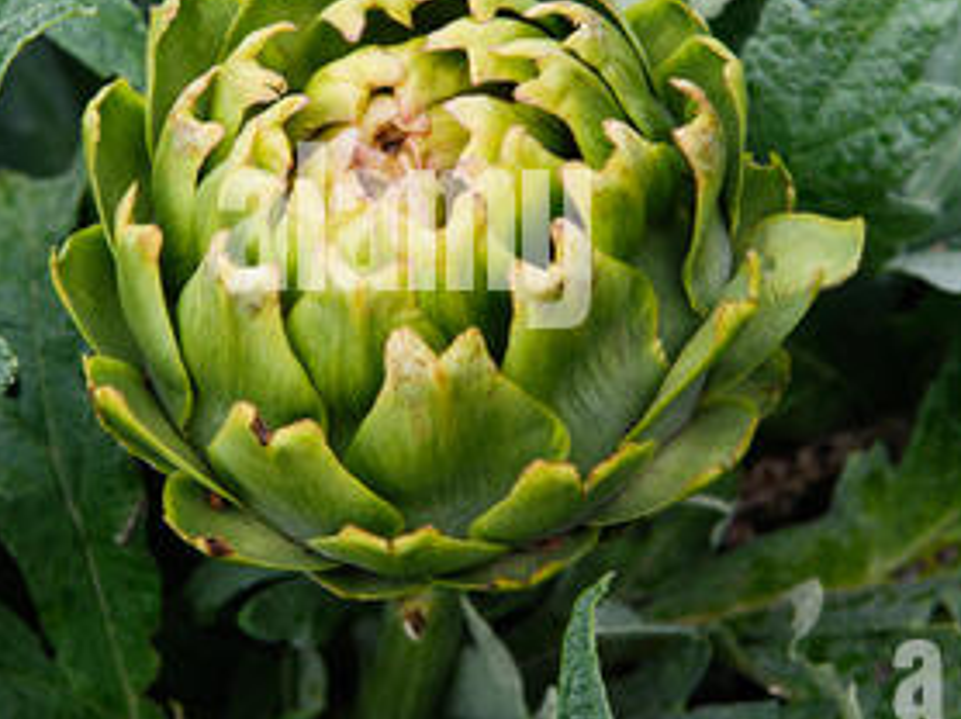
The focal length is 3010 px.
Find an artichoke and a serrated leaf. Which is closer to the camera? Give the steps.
Artichoke: at (433, 254), depth ≈ 40.4 cm
Serrated leaf: at (60, 471), depth ≈ 48.0 cm
Comparison: 40.4 < 48.0
Closer: artichoke
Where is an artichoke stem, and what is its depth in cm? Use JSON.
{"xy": [406, 675], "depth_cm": 47.4}
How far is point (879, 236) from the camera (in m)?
0.481
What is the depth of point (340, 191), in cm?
41.1
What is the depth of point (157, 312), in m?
0.413
